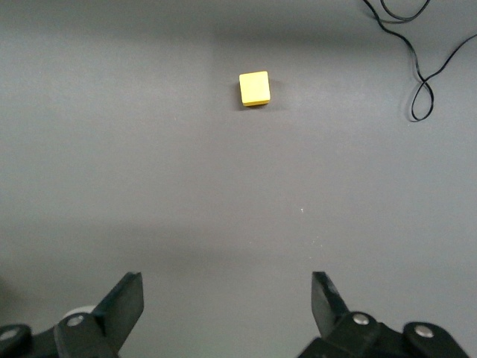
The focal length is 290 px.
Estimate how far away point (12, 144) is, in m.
0.595
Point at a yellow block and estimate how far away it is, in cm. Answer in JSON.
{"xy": [254, 83], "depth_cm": 50.9}
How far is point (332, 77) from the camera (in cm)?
54.9
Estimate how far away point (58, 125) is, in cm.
58.6
